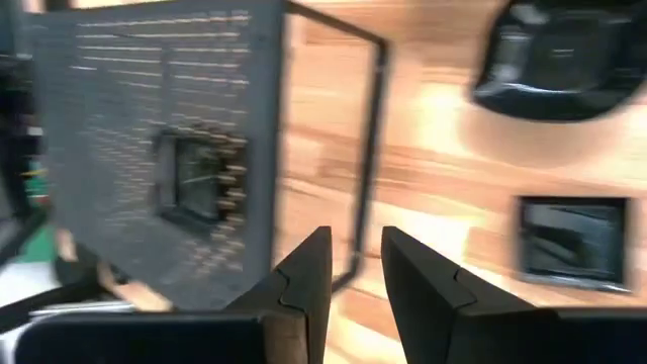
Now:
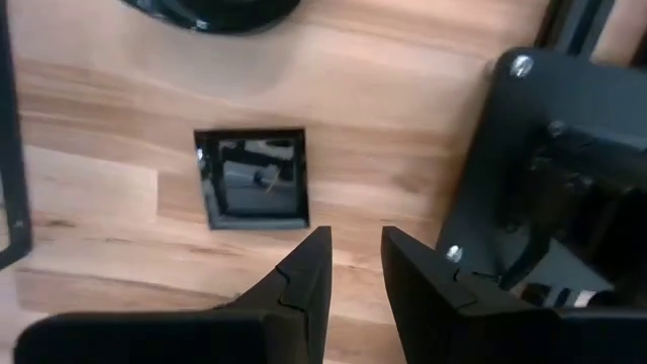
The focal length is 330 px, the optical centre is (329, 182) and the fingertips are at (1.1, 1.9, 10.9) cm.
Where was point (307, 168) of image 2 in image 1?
[626, 235]
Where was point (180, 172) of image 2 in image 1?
[492, 228]
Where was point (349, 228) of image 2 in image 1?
out of view
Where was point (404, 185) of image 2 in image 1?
out of view
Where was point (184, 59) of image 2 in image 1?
[513, 140]
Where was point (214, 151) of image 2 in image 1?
[528, 213]
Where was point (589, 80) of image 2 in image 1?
out of view
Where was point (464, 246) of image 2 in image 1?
out of view
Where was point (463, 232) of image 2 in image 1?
out of view
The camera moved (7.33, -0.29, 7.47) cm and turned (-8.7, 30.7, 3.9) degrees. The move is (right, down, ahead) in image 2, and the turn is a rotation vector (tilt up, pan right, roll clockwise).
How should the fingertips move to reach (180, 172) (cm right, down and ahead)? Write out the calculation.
Match in image 1: (492, 228)
Lens distortion: small
With the camera's turn undone = (492, 228) rotated by (8.7, -30.7, -3.9) degrees = (304, 170)
Disparity in x = 304 - 180 = 124 px
Pixels from centre = 304 - 329 = -25 px
Depth = (focal length × move right - pixels from centre × move ahead) / disparity = (330 × 7.33 - (-25) × 7.47) / 124 = (2418.9 - (-186.75)) / 124 = 2605.65 / 124 = 21.0 cm
Right of the camera = (x - centre x) × depth / focal length = (180 - 329) × 21.0 / 330 = -9.5 cm
Down from the camera = (y - centre y) × depth / focal length = (172 - 182) × 21.0 / 330 = -0.6 cm
From the fingertips = (right, down, depth) - fingertips = (-9.5, -0.6, 21.0) - (1.1, 1.9, 10.9) = (-10.6, -2.5, 10.1) cm
Is that point where the fingertips would close? no
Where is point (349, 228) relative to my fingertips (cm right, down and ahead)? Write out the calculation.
Match in image 1: out of view, so can't triangulate
Depth ≈ 21.9 cm
Right of the camera = (x - centre x) × depth / focal length = (349 - 329) × 21.9 / 330 = 1.3 cm
Down from the camera = (y - centre y) × depth / focal length = (228 - 182) × 21.9 / 330 = 3.1 cm
From the fingertips = (right, down, depth) - fingertips = (1.3, 3.1, 21.9) - (1.1, 1.9, 10.9) = (0.2, 1.2, 11.0) cm
Is that point where the fingertips would close? no
